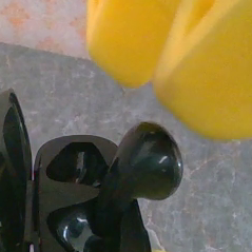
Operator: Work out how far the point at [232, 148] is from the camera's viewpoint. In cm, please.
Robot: about 58.5 cm
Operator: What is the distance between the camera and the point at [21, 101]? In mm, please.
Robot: about 624 mm
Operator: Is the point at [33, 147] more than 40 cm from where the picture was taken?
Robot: yes
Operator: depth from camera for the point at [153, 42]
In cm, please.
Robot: about 9.4 cm
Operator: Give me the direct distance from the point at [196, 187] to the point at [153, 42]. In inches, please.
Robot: about 17.7 in
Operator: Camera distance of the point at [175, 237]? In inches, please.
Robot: about 18.3 in
